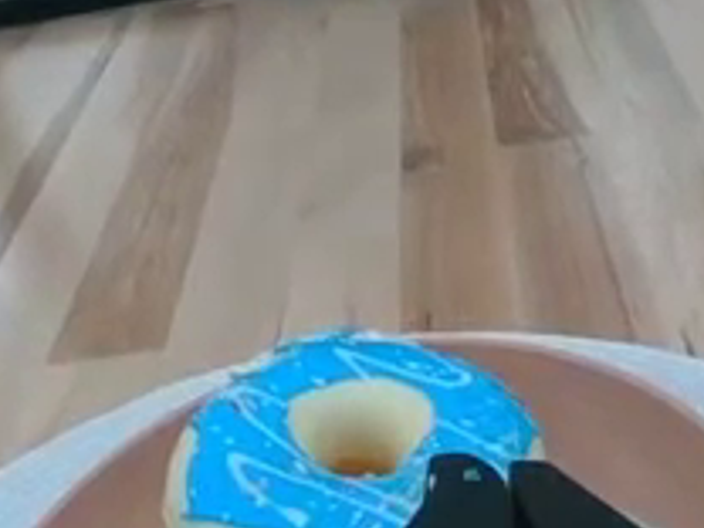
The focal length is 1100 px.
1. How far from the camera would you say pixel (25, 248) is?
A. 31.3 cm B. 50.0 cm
B.
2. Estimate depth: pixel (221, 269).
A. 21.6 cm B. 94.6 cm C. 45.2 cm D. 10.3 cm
C.
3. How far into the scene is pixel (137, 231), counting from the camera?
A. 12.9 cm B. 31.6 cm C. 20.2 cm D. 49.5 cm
D.
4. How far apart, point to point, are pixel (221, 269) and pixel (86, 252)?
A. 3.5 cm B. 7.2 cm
B.
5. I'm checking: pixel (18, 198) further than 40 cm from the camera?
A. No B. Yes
B.
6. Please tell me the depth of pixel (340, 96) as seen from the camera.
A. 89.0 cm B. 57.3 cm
B.
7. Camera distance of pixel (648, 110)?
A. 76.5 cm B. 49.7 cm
B.
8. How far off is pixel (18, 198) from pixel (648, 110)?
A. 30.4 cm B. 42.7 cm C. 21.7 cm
A.
